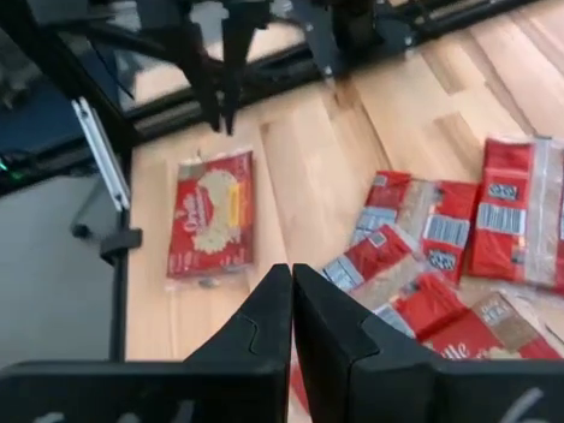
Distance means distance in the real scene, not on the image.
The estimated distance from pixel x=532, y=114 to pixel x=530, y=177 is 3.7 in.
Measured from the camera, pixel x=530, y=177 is 15.0 in away.
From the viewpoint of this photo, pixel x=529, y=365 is 1.4 in away.
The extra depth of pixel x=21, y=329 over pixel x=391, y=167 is 36.9 in.
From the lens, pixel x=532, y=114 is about 17.0 in away.
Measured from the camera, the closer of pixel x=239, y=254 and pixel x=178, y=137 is pixel x=239, y=254.
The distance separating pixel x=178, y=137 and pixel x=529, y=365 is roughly 22.5 in.
